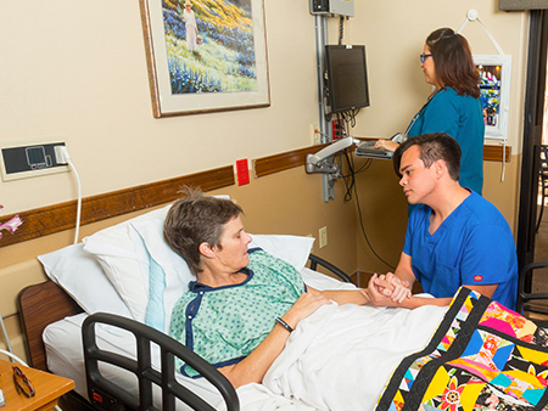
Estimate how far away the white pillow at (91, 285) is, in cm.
158.4
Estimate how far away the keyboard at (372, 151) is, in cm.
250.0
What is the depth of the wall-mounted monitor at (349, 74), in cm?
268.8
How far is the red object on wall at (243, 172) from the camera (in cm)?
234.0
